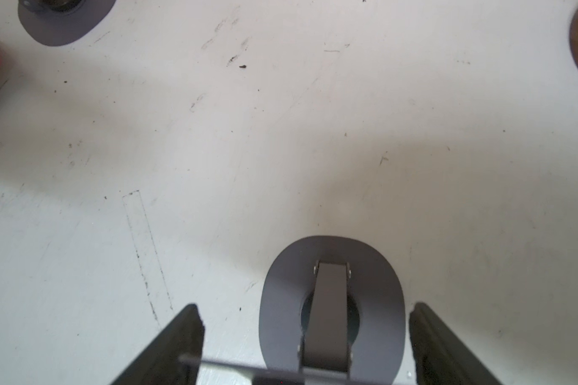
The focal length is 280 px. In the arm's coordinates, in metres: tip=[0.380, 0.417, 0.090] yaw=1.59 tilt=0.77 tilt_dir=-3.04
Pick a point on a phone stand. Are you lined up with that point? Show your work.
Phone stand: at (329, 296)
Where the gripper would land if lowered vertically: (310, 297)
Error right in the image ≈ 0.010 m
Error up in the image ≈ 0.000 m
Image right, in the arm's axes = (cos(yaw), sin(yaw)) = (cos(1.59), sin(1.59)) = (-0.019, 1.000)
Image up, in the arm's axes = (-sin(yaw), cos(yaw)) = (-1.000, -0.019)
Move = error right × image right + error up × image up = 0.010 × (-0.019, 1.000) + 0.000 × (-1.000, -0.019) = (0.000, 0.010) m
Target = tip + move = (0.380, 0.417) + (0.000, 0.010) = (0.380, 0.427) m
Distance to move = √(0.000² + 0.010²) = 0.010 m
Lined up (within 0.02 m)? 0.010 < 0.02, so yes
